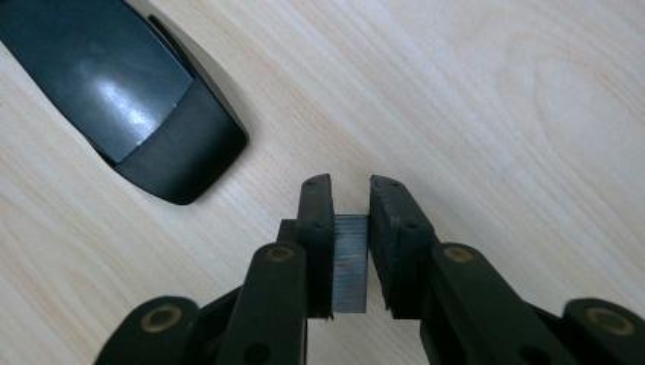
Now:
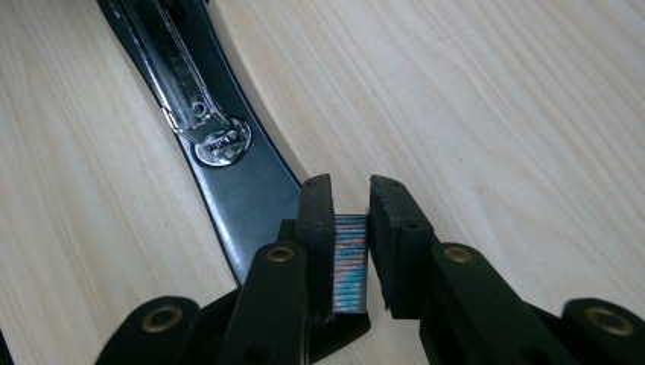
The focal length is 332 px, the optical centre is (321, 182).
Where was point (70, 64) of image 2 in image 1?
out of view
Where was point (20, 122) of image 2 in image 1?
out of view
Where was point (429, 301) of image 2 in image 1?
on the gripper
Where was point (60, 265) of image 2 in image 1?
out of view
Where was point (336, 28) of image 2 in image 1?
out of view
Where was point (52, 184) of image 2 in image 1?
out of view
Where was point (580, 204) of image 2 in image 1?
out of view
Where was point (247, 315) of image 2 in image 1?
on the gripper
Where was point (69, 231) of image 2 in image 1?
out of view
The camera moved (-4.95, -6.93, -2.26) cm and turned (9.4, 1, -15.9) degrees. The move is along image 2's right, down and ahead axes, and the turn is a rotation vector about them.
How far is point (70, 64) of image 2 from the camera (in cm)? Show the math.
Match in image 1: out of view, so can't triangulate
Depth ≈ 18.4 cm
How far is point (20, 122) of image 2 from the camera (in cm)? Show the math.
Match in image 1: out of view, so can't triangulate
Depth ≈ 18.0 cm
